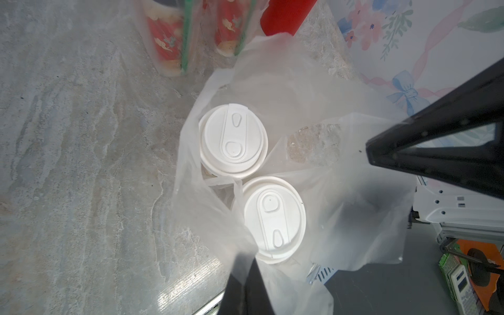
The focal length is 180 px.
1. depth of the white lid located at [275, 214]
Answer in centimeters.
19.2 centimeters
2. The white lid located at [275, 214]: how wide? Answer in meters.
0.068 meters
